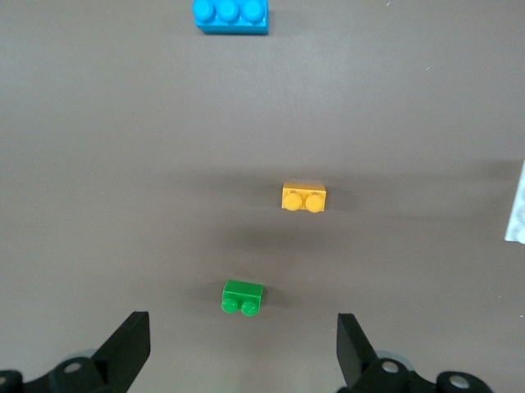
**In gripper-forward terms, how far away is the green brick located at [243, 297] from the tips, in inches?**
13.4 inches

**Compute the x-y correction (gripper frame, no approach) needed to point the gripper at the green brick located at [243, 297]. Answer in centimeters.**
left 2.6 centimeters / down 12.6 centimeters

